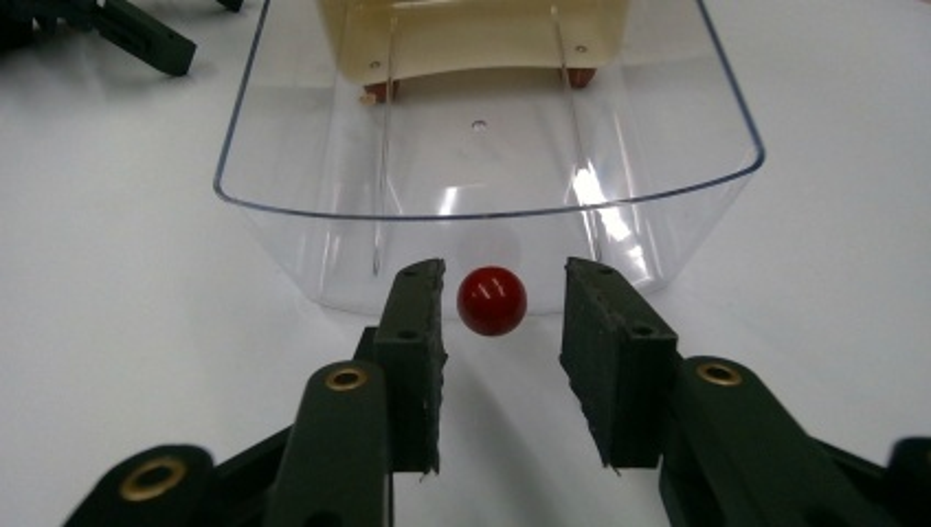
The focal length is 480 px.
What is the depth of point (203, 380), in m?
0.145
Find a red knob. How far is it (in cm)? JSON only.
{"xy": [490, 299], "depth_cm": 10.7}
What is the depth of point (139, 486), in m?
0.053
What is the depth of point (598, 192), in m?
0.184
